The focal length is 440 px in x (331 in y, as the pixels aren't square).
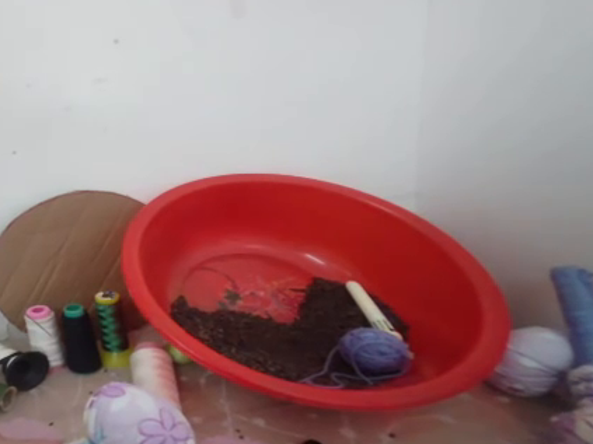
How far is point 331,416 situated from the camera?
0.52 m

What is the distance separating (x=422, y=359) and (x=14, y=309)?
46.8 cm

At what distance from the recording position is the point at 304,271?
28.10 inches

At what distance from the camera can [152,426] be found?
275 mm

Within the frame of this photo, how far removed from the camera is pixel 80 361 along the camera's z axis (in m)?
0.51

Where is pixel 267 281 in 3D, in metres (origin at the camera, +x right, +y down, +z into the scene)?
(-0.034, 0.112, 0.685)

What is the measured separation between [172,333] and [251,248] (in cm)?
24.8

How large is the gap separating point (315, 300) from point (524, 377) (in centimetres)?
21.1

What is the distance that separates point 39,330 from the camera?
0.47m

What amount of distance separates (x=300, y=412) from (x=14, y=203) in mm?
461

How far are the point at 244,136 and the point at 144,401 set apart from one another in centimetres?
50.5

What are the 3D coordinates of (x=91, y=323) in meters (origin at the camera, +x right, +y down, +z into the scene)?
(-0.230, 0.171, 0.514)

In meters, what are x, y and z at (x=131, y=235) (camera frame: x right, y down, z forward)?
(-0.173, 0.020, 0.503)

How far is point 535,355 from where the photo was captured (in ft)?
1.90

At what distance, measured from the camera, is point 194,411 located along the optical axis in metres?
0.48

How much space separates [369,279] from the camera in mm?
690

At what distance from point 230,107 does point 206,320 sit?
1.249ft

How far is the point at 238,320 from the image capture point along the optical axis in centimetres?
60.8
